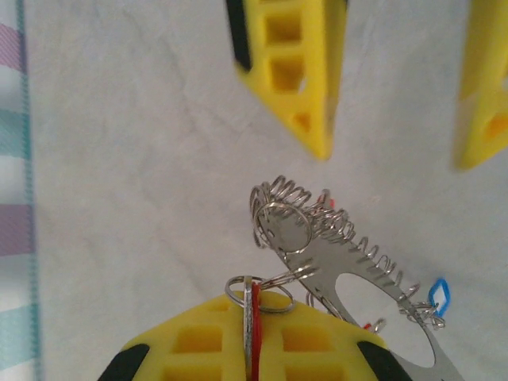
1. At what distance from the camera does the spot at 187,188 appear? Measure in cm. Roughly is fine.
40
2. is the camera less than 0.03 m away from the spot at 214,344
No
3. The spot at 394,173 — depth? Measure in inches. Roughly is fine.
12
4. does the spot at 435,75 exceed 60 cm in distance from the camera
No
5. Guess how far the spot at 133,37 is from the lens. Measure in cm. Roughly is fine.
46
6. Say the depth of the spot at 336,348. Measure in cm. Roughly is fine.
6
